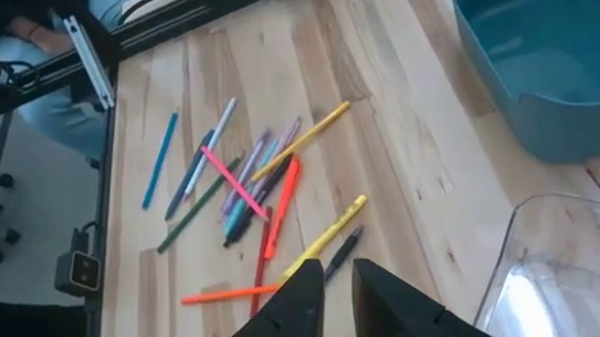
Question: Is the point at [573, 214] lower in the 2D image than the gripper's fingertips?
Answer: no

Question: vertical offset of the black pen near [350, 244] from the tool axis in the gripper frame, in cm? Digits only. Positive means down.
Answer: 14.3

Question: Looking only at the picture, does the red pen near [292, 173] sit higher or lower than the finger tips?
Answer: higher

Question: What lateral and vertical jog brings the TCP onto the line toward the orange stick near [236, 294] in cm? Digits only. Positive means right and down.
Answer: [-7.8, 20.3]

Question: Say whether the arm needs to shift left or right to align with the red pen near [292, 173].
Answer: left

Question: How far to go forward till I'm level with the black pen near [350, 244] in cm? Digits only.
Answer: 30.8

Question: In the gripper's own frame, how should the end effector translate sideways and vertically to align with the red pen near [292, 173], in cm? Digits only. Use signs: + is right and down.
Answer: [-1.5, 9.1]

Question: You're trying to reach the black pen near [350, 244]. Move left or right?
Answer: right

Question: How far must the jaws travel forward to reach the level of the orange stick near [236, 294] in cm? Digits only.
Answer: 30.3

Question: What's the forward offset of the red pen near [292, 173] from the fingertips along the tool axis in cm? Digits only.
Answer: 39.9

